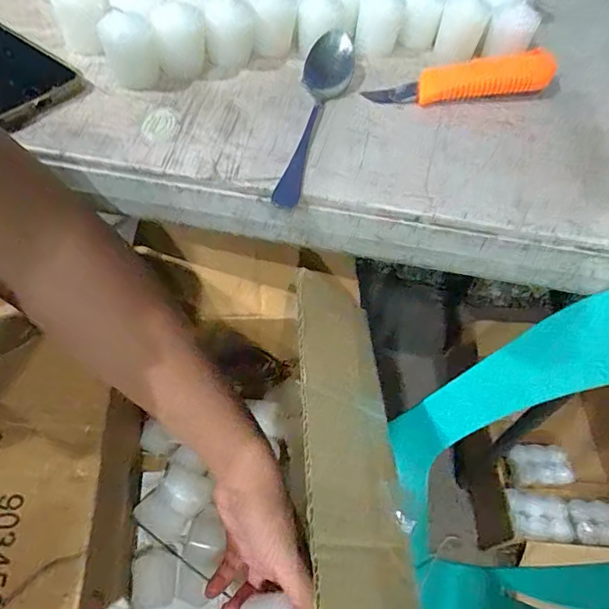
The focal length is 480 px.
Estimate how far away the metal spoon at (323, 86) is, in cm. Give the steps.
Edge pixels: (341, 29), (281, 207)
True span across the line of sight ≈ 13.6 cm
Span in the image = √((341 − 281)² + (207 − 29)²) = 188 px
Depth = focal length × true span / span in the image = 480 × 13.6 / 188 = 34.7 cm
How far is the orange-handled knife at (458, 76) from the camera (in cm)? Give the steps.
Edge pixels: (363, 97), (556, 64)
True span across the line of sight ≈ 15.8 cm
Span in the image = √((556 − 363)² + (97 − 64)²) = 196 px
Depth = focal length × true span / span in the image = 480 × 15.8 / 196 = 38.7 cm
